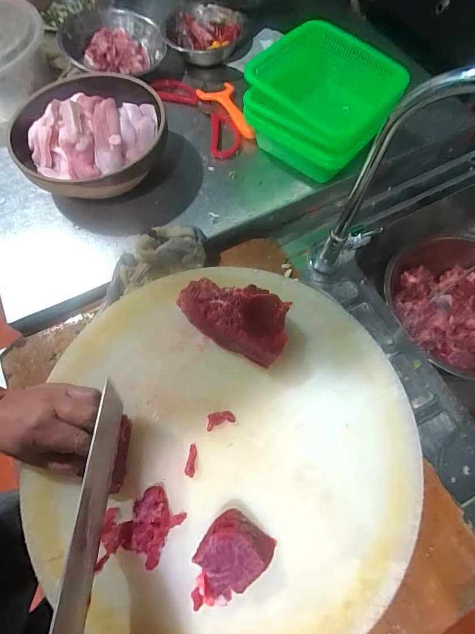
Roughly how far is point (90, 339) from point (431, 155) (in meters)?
0.634

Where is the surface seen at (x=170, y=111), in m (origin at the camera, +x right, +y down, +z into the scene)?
(-0.122, -0.371, 0.625)

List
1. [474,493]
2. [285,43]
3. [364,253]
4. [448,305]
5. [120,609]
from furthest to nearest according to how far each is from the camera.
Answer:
[364,253] → [448,305] → [285,43] → [474,493] → [120,609]

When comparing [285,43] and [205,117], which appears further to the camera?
[205,117]

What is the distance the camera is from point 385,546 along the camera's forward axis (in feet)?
1.078

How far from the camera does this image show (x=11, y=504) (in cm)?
51.6

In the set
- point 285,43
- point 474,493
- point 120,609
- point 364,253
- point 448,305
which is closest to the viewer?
point 120,609

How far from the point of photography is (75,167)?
478mm

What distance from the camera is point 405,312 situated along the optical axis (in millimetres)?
563

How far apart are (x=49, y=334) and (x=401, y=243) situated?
608mm

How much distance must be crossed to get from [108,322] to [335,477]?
12.42 inches

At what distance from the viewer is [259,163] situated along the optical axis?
563 millimetres

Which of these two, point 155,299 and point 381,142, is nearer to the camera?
point 381,142

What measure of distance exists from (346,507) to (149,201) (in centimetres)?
48.6

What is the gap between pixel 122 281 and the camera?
1.539ft

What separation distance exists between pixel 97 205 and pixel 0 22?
0.386m

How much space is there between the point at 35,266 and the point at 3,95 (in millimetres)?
360

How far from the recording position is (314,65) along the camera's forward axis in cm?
53.6

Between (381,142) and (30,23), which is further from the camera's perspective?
(30,23)

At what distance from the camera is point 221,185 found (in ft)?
1.802

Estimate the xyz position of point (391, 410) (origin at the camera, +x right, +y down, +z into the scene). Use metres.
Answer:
(0.169, 0.103, 0.378)

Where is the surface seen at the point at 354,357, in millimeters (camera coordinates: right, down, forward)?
(138, 48, 406)

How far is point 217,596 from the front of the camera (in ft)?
0.990
